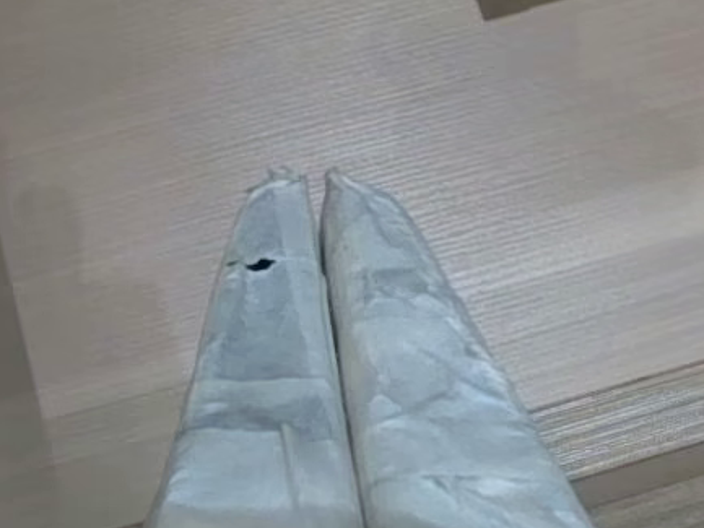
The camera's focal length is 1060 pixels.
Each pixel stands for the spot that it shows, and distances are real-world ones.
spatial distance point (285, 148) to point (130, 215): 2.4 inches.
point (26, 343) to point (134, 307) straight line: 1.6 inches.
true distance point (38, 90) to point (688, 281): 9.7 inches.
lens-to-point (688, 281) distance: 15.6 inches.
